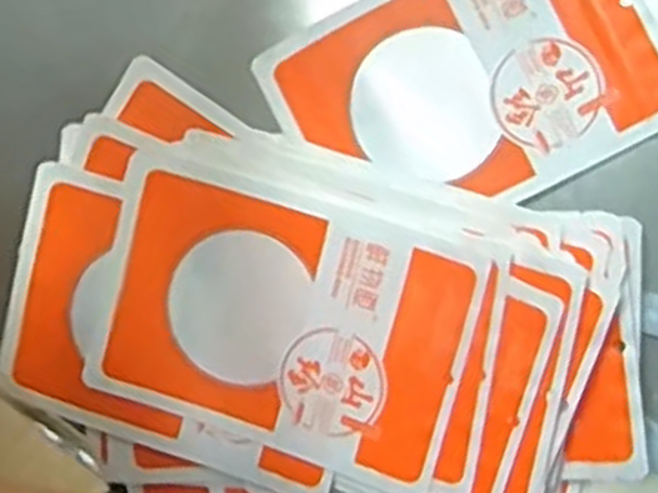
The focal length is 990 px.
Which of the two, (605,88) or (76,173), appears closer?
(605,88)

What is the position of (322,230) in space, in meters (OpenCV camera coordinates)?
(-0.003, -0.011, 0.638)

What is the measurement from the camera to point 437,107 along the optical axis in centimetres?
63.7

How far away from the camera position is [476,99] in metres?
0.632

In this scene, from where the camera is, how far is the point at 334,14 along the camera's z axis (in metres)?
0.653

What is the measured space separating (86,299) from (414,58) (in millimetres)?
272

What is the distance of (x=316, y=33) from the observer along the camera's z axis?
0.658 metres

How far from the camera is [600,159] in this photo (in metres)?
0.614

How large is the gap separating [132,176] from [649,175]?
1.101ft

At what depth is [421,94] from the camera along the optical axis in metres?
0.638

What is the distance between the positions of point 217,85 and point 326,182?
0.355ft

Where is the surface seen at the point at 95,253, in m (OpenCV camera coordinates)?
(-0.153, 0.005, 0.679)

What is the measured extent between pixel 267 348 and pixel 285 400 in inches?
1.42

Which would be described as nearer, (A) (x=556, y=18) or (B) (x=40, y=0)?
(A) (x=556, y=18)

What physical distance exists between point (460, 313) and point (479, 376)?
4.1 cm

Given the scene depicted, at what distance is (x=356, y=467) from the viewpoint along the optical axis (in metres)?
0.642

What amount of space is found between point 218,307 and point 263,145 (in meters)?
0.111

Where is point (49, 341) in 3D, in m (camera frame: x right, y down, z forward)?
(-0.186, 0.064, 0.693)

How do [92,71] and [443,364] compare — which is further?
[92,71]

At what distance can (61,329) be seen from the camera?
69.0 cm

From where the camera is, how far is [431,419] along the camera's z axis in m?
0.621
